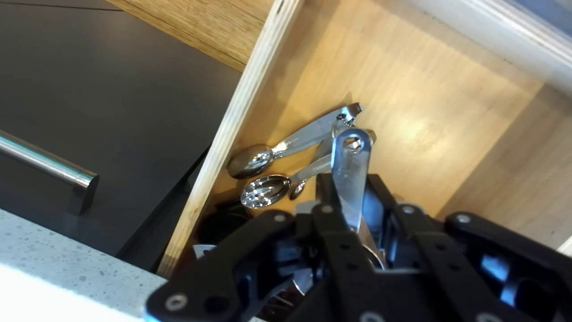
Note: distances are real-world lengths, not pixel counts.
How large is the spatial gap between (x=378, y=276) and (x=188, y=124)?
0.43 meters

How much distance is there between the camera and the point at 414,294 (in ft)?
0.29

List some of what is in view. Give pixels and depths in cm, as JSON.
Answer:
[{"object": "drawer handle", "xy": [49, 161], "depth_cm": 24.7}]

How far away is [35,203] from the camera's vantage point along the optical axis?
0.791 ft

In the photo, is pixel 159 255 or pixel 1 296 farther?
pixel 159 255

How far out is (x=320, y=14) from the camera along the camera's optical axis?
0.26 meters

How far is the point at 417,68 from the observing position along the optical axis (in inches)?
10.90

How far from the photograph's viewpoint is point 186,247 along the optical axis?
0.877ft

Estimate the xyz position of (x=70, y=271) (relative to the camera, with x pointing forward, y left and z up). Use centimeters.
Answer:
(19.8, 13.1, -6.6)

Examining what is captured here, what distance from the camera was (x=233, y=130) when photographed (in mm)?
238

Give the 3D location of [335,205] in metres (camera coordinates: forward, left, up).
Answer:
(0.134, -0.019, -0.018)

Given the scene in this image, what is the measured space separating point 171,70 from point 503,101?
56.9 cm

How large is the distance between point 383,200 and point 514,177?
0.23 metres

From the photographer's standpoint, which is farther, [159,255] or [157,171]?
[157,171]

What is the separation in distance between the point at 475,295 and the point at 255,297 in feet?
0.21

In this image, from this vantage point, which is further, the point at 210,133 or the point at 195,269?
the point at 210,133

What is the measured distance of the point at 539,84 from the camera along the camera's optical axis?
27.6 centimetres

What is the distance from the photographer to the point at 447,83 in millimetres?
280
